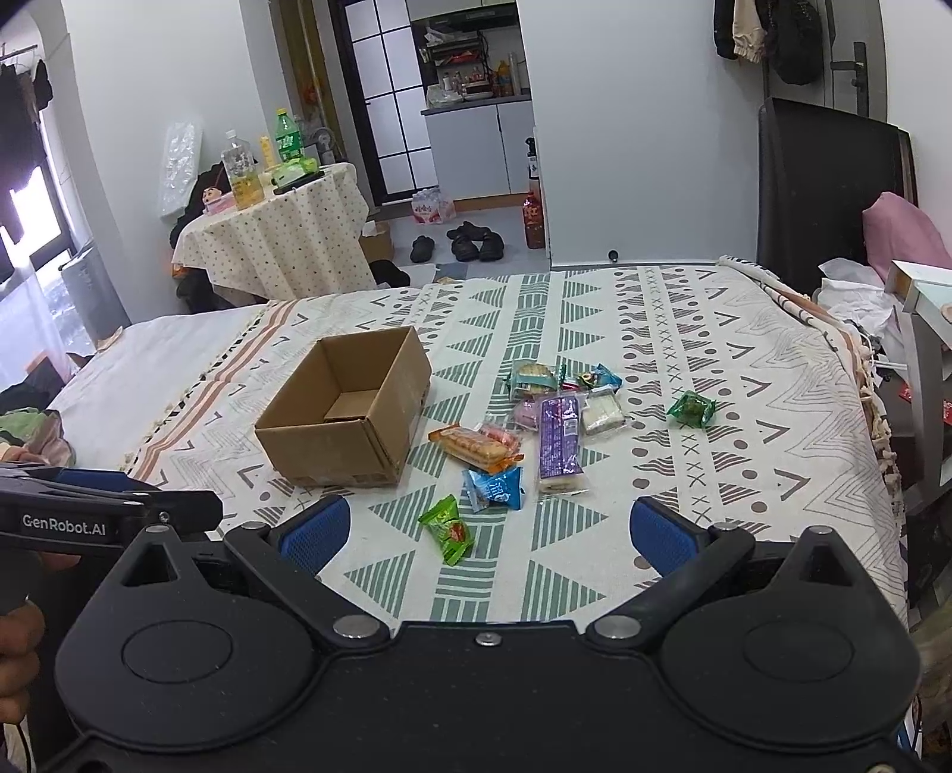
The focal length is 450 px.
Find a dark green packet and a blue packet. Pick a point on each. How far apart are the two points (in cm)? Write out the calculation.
Dark green packet: pixel (444, 521), depth ≈ 40.9 cm
Blue packet: pixel (487, 489), depth ≈ 43.0 cm
Gap in the image plane ≈ 4.9 cm
Depth gap = 43.0 - 40.9 = 2.1 cm
Distance = √(gap in the image plane² + depth gap²) = √(4.9² + 2.1²) = 5.3 cm
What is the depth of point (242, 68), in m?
1.32
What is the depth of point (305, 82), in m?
2.65
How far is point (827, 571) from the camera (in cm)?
6.4
